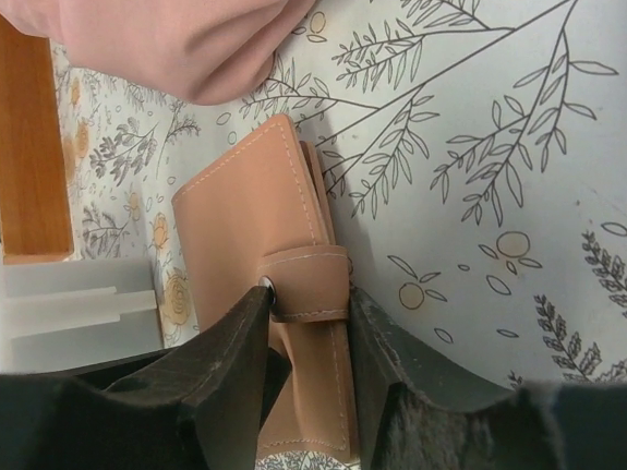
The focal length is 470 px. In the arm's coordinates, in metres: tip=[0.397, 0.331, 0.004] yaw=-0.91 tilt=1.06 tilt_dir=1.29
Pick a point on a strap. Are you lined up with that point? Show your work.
Strap: at (304, 269)
Where the gripper would land if lowered straight down: (308, 299)
Error right in the image ~ 0.007 m
Error up in the image ~ 0.011 m
Image right, in the arm's axes = (cos(yaw), sin(yaw)) = (cos(-0.91), sin(-0.91)) = (0.614, -0.790)
Image up, in the arm's axes = (-sin(yaw), cos(yaw)) = (0.790, 0.614)
Move = error right * image right + error up * image up = 0.007 * (0.614, -0.790) + 0.011 * (0.790, 0.614) = (0.013, 0.001) m
New position = tip + move = (0.397, 0.331) + (0.013, 0.001) = (0.410, 0.332) m
Length of the move = sqrt(0.013**2 + 0.001**2) = 0.013 m
Lined up (within 0.02 m)? 0.013 < 0.02, so yes
